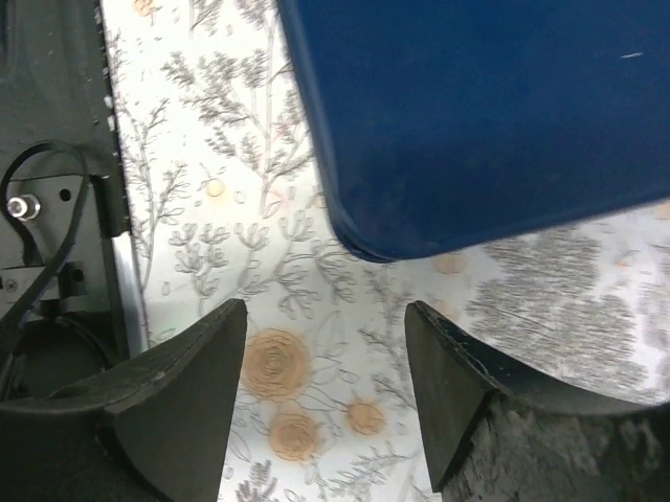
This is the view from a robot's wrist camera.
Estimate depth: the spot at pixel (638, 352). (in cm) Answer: 23.6 centimetres.
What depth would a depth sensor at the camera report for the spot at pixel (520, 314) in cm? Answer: 23.4 centimetres.
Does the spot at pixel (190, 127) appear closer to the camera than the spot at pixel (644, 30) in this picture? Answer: No.
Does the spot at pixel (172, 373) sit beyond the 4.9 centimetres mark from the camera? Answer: Yes.
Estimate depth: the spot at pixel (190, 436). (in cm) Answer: 9.1 centimetres.
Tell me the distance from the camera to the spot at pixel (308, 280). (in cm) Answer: 23.3 centimetres.
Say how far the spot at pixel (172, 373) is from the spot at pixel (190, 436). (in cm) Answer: 1.6 centimetres.
